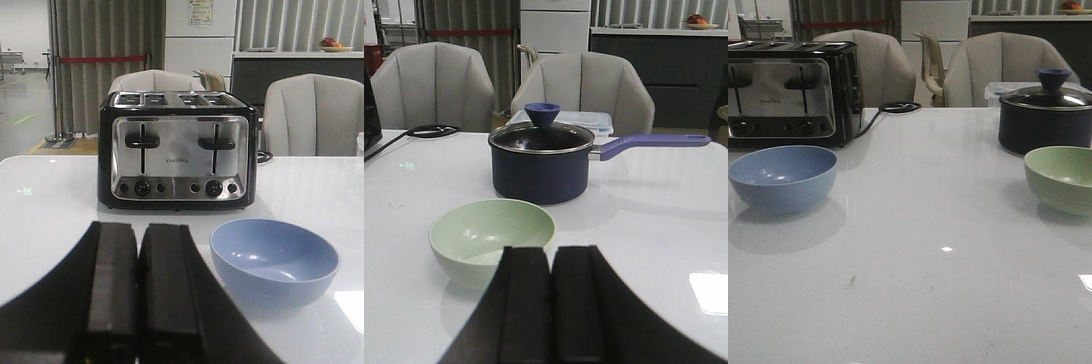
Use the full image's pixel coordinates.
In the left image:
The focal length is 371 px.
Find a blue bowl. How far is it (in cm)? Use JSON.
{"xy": [273, 260], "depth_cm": 46.2}
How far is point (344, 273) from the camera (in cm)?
46.5
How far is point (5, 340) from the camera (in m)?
0.062
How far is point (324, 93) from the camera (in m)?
1.400
